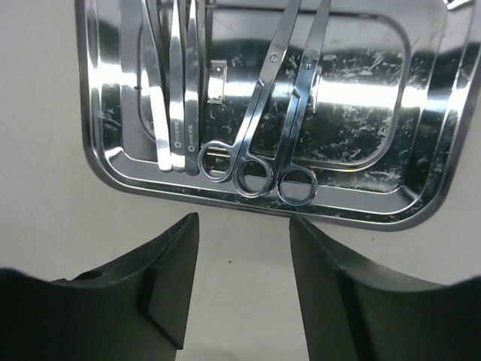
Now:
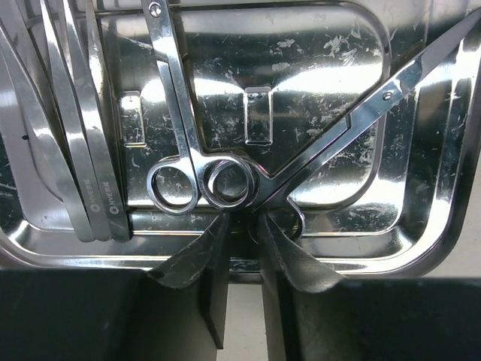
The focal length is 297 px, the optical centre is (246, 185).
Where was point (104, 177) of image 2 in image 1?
[190, 122]
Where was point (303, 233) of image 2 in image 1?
[328, 185]
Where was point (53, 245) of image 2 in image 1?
[139, 171]
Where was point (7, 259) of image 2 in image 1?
[104, 176]
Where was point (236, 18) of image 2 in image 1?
[303, 20]
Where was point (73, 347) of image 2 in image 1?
on the gripper
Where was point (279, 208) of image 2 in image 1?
[313, 162]
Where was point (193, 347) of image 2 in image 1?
on the gripper
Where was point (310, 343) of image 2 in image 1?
on the gripper
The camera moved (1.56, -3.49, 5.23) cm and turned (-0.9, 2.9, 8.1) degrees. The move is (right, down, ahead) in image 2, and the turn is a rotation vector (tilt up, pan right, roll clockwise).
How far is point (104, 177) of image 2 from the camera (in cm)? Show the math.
In image 1: (190, 122)
Lens distortion: small
Without the rotation = (190, 122) rotated by (0.9, -2.9, -8.1) degrees = (165, 126)
Disparity in x = 165 − 104 = 61 px
Pixels from centre = 165 − 246 = -81 px
Depth = (focal length × move right − pixels from centre × move ahead) / disparity = (297 × 1.56 − (-81) × 5.23) / 61 = (463.32 − (-423.63)) / 61 = 886.95 / 61 = 14.5 cm
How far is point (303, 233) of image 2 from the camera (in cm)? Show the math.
In image 1: (328, 185)
Lens distortion: small
Without the rotation = (328, 185) rotated by (0.9, -2.9, -8.1) degrees = (311, 170)
Disparity in y = 170 − 233 = -63 px
Pixels from centre = 170 − 185 = -15 px
Depth = (focal length × move down − pixels from centre × move ahead) / disparity = (297 × (-3.49) − (-15) × 5.23) / (-63) = (-1036.53 − (-78.45)) / (-63) = -958.08 / (-63) = 15.2 cm
